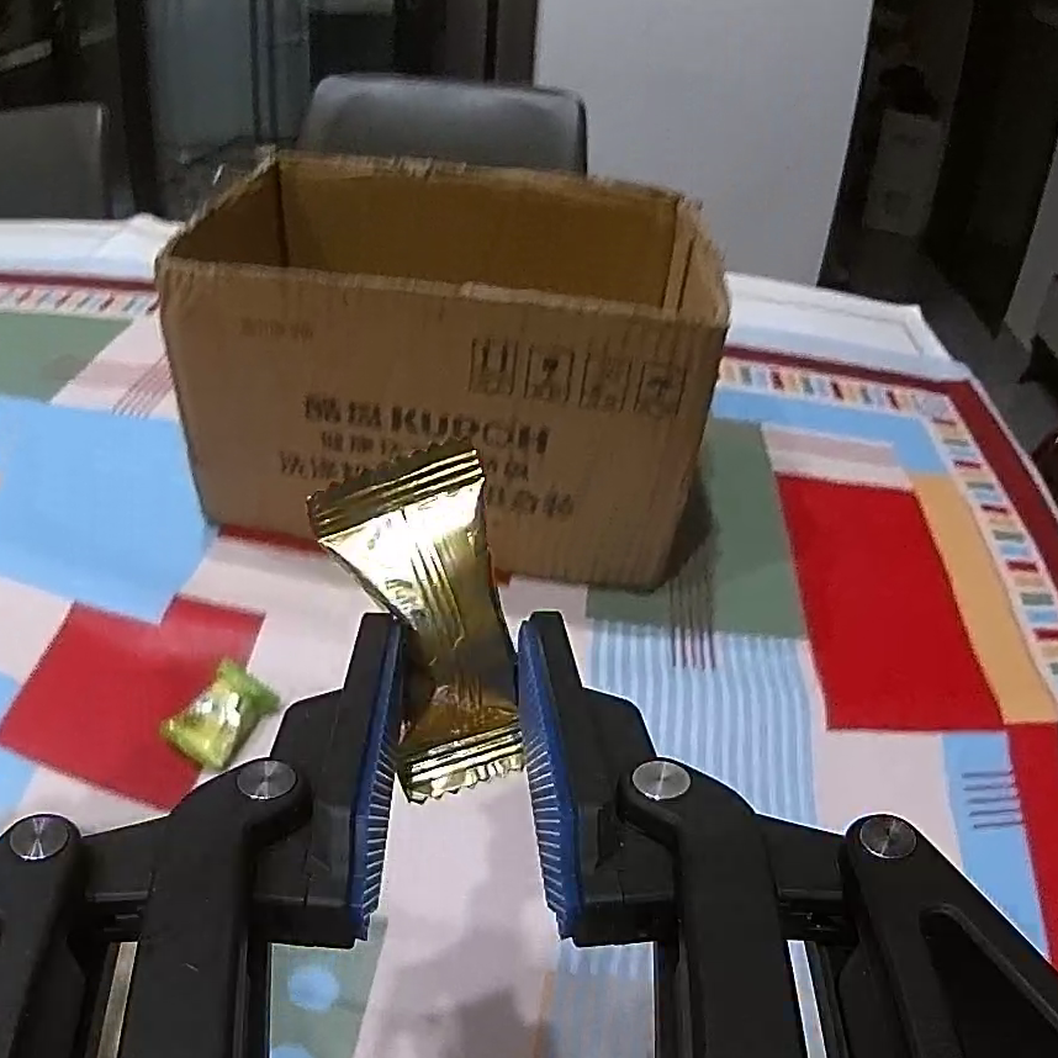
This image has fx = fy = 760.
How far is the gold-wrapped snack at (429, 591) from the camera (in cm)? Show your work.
Actual size ≈ 5.3 cm
Edge pixels: (387, 467), (493, 780)
Size in the image = √((493 - 387)² + (780 - 467)²) = 330 px
Depth = focal length × actual size / size in the image = 760 × 5.3 / 330 = 12.2 cm
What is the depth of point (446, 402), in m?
0.30
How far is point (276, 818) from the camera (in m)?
0.07
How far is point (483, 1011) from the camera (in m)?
0.20
